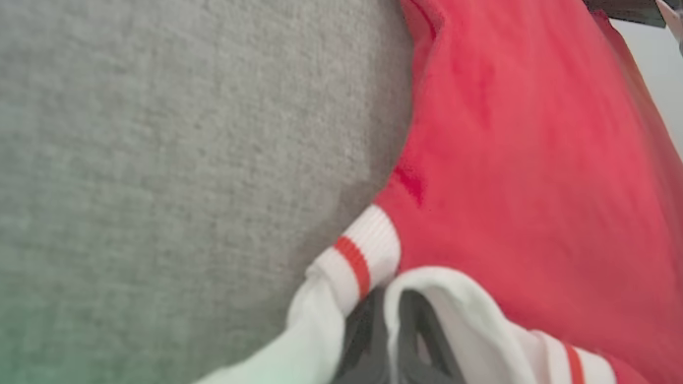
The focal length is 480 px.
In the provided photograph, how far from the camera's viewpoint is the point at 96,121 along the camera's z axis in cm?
7.6

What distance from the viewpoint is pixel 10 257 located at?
6.5cm

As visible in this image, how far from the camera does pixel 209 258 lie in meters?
0.081

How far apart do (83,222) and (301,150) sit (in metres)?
0.040

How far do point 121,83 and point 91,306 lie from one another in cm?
3.4

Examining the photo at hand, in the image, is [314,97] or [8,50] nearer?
[8,50]

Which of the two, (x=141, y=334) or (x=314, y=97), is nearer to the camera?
(x=141, y=334)

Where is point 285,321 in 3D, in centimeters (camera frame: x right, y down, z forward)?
(-1.0, 2.3, 8.6)

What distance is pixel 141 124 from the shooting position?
3.15 inches

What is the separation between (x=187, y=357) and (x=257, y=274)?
1.7cm

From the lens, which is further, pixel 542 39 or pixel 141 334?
pixel 542 39

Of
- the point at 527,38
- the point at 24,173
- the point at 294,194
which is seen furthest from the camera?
the point at 527,38

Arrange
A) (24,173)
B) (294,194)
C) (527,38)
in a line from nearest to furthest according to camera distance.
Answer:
(24,173) → (294,194) → (527,38)

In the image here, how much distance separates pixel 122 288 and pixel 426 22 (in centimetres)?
9.3

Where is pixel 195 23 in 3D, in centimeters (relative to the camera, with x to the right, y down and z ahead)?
(-2.6, -3.0, 9.1)

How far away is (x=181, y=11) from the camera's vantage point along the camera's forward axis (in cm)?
9.0

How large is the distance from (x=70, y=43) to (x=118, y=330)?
0.140 ft

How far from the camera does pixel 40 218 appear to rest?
6.9cm

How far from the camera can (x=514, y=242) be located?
0.122m

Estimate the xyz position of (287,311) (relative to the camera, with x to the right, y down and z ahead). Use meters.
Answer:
(-0.009, 0.021, 0.086)

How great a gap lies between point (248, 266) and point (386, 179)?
0.039 m

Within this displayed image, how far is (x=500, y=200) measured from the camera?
0.121 meters

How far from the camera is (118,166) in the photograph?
7.6cm
